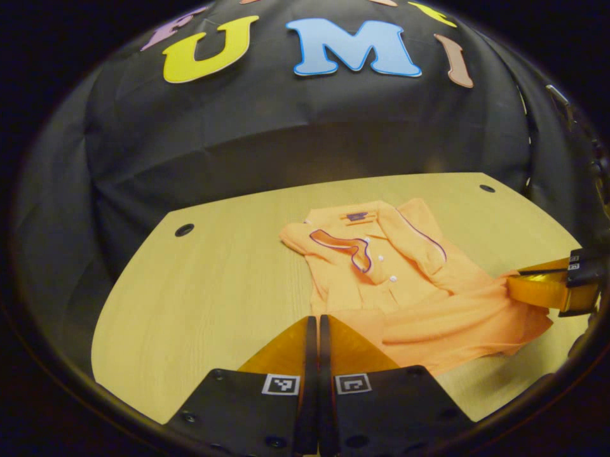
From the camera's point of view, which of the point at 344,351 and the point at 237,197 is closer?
the point at 344,351

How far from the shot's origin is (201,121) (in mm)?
472

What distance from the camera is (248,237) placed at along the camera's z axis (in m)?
0.385

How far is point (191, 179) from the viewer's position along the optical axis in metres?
0.566

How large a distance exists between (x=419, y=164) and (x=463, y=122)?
277 mm

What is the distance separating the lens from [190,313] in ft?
0.781

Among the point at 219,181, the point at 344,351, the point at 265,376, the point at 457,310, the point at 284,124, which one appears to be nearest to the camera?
the point at 265,376

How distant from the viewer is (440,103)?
41.4 cm

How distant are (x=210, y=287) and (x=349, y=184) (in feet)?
1.435

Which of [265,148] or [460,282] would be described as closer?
[460,282]

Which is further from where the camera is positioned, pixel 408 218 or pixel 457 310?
pixel 408 218

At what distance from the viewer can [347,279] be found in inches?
9.70

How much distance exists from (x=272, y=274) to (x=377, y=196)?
1.051ft

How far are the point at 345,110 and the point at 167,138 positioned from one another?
554 millimetres

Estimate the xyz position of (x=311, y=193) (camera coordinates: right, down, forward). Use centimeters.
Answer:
(1.5, -10.0, 51.1)

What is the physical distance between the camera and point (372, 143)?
1.662ft

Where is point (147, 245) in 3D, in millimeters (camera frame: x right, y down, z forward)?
(-430, 49, 428)

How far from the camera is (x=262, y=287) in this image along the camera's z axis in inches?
10.64

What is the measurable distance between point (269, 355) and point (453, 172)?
0.756 meters

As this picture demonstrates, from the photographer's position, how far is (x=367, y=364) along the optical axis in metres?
0.074

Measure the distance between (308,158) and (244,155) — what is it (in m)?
0.186

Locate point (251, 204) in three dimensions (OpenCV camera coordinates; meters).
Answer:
(-0.141, -0.071, 0.515)

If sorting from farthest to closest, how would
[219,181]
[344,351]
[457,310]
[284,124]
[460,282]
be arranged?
[219,181] → [284,124] → [460,282] → [457,310] → [344,351]
